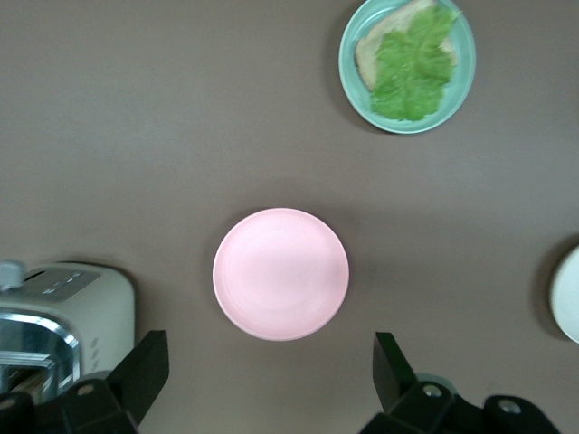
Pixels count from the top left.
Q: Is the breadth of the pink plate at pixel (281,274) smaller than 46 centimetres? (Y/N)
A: Y
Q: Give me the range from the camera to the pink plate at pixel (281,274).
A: Around 21.1 inches.
